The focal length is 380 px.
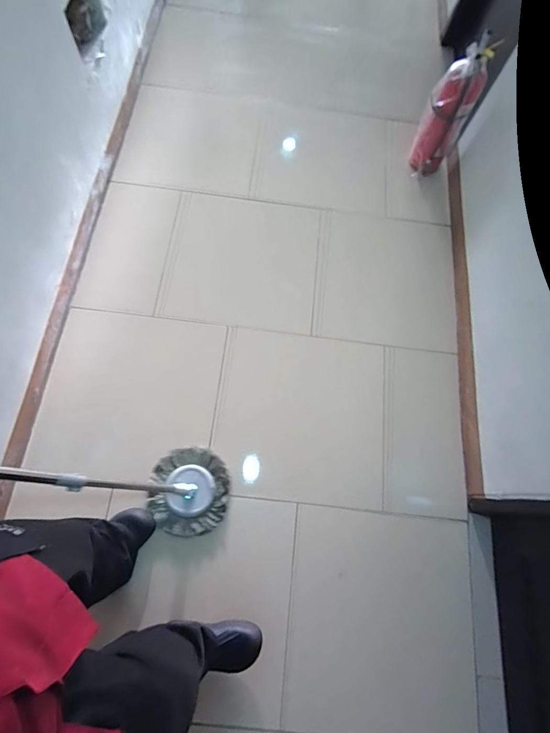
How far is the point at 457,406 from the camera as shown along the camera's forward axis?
5.005ft

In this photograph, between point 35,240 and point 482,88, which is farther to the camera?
point 482,88

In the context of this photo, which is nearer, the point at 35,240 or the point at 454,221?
the point at 35,240

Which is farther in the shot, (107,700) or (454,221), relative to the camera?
(454,221)

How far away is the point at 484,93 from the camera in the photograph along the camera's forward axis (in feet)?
4.71

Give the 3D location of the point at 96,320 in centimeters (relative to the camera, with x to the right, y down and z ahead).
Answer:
(-66.1, -16.9, 140.1)

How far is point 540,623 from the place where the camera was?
1.12 m

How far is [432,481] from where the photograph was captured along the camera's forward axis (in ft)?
4.97

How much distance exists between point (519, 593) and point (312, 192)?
1.98 meters

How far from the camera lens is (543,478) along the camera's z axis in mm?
1134

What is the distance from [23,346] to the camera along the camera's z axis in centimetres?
114.2

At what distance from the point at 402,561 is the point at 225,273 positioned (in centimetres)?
127.3

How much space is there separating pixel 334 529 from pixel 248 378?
0.61 m

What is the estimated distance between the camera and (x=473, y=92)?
139.5 cm

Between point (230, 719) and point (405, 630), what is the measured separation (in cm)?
55.8

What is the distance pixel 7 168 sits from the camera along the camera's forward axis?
101.7 cm

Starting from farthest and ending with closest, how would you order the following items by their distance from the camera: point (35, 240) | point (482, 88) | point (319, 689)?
1. point (482, 88)
2. point (35, 240)
3. point (319, 689)

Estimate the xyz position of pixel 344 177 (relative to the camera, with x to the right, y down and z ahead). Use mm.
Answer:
(376, -1018, 2039)

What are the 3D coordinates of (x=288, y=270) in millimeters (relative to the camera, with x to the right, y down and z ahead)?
(56, -401, 1583)

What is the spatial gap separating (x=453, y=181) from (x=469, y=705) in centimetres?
195.1

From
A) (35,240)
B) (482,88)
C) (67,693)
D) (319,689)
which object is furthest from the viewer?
(482,88)

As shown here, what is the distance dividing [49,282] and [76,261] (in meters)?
0.18

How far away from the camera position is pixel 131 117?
1699mm
